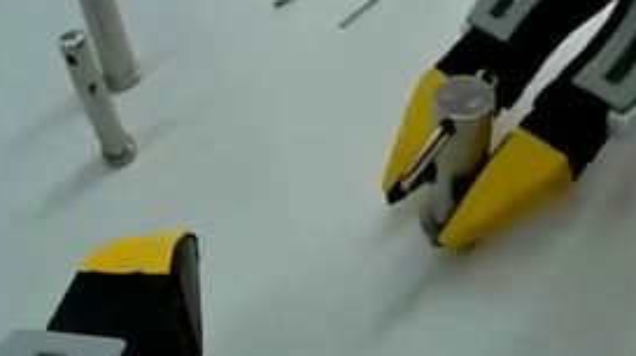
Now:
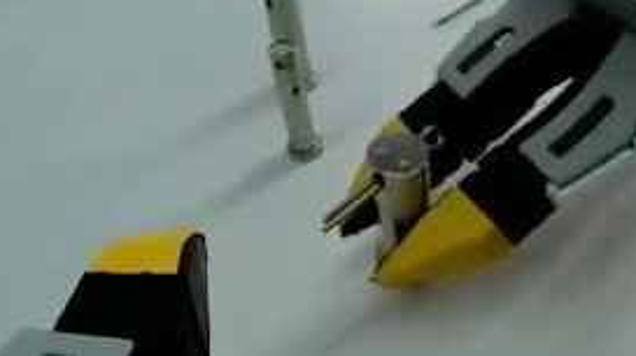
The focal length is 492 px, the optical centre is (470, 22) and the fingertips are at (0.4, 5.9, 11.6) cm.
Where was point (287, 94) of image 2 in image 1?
[85, 93]
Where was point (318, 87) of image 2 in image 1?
[141, 79]
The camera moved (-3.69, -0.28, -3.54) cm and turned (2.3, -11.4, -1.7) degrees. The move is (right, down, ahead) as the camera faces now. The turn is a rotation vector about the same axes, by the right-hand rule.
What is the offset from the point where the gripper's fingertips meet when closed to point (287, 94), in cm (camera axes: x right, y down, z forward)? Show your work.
In image 1: (85, 93)
Lens distortion: too large to triangulate
Depth ~ 20.8 cm
Right of the camera ~ -8.2 cm
Down from the camera ~ 3.2 cm
From the fingertips = (right, down, depth) - fingertips = (-8.2, 3.2, 20.8) - (0.4, 5.9, 11.6) = (-8.6, -2.7, 9.2) cm
If I closed now, would that point be between the fingertips? no
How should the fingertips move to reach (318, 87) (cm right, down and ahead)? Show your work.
In image 1: (141, 79)
Lens distortion: too large to triangulate
Depth ~ 27.8 cm
Right of the camera ~ -8.9 cm
Down from the camera ~ 3.8 cm
From the fingertips = (right, down, depth) - fingertips = (-8.9, 3.8, 27.8) - (0.4, 5.9, 11.6) = (-9.3, -2.1, 16.2) cm
If I closed now, would that point be between the fingertips? no
